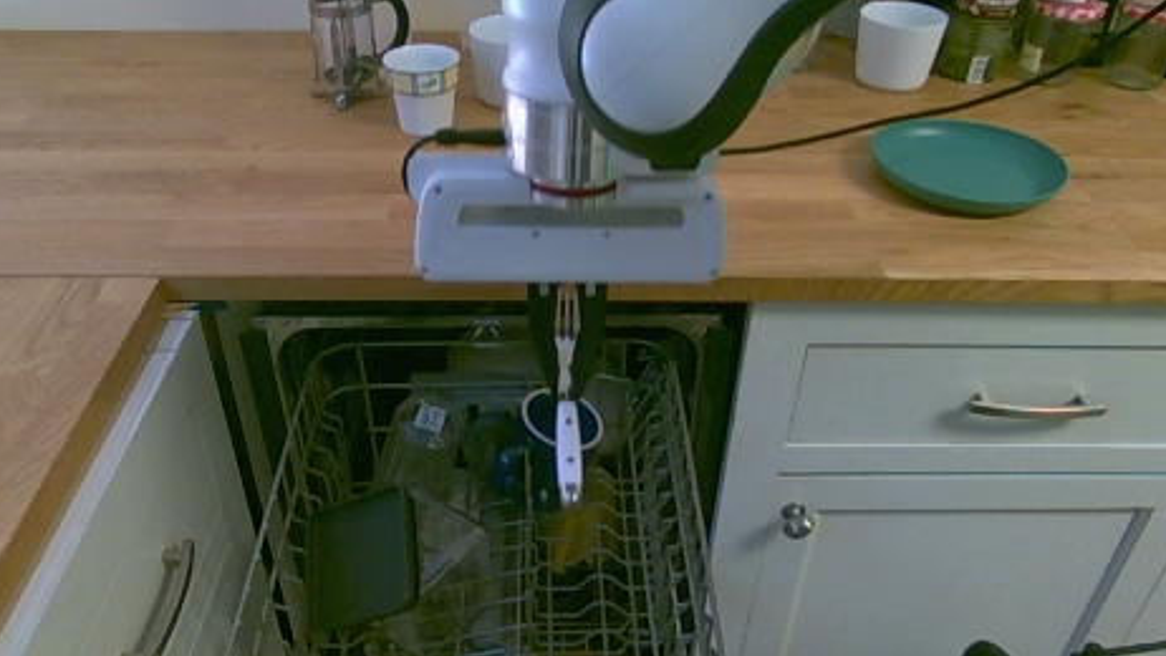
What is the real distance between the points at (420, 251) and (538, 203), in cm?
8.3
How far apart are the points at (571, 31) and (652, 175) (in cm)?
16.0
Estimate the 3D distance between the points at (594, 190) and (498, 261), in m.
0.08
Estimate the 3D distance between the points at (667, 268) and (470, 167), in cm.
14.3
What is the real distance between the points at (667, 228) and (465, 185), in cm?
13.1
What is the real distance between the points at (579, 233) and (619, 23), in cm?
20.7
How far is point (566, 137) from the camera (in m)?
0.58
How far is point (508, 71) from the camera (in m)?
0.59
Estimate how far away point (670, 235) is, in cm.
64.2
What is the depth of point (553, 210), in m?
0.64
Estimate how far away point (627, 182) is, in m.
0.62
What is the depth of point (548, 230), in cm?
64.1
